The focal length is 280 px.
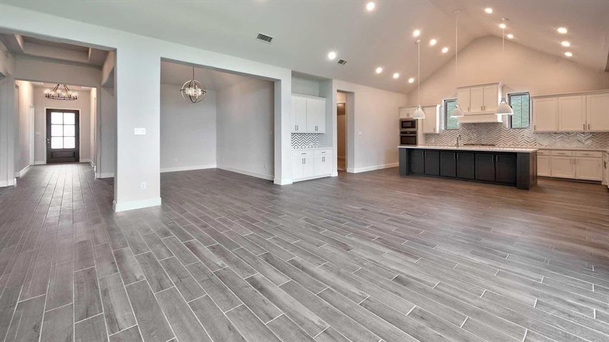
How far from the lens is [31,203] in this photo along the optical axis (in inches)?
192

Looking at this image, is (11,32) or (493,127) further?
(493,127)

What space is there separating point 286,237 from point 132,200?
2.99 meters

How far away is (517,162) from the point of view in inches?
240

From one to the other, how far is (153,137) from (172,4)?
83.1 inches

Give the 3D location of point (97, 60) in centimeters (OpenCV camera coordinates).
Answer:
(-519, -278, 699)

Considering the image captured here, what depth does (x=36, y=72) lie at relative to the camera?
673 cm

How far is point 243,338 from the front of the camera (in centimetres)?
157

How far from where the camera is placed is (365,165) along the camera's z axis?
31.4 feet

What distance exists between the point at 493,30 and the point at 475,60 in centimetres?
132

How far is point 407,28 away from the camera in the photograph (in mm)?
7094

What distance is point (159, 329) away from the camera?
166 centimetres

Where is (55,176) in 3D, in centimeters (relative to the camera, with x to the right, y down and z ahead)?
(-740, 16, 825)

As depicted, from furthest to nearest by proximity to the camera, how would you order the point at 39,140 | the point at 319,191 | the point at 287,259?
the point at 39,140
the point at 319,191
the point at 287,259

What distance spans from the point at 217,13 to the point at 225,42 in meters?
0.69

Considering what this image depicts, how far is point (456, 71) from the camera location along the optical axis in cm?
973

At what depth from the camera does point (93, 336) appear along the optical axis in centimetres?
160

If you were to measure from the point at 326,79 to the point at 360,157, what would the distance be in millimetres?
2794

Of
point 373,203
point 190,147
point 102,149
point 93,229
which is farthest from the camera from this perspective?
point 190,147

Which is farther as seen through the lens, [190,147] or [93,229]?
[190,147]

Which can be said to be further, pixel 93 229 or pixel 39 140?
pixel 39 140

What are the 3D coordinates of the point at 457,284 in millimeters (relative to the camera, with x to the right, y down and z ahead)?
(1196, 890, 2176)

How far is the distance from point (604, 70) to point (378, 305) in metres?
9.36
